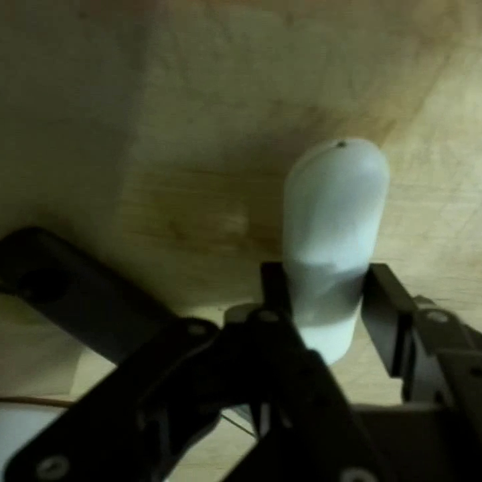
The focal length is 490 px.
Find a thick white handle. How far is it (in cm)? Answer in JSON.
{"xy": [338, 179], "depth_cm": 13.4}
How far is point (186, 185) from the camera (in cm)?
14.7
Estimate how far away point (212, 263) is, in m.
0.176
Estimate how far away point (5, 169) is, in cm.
13.2
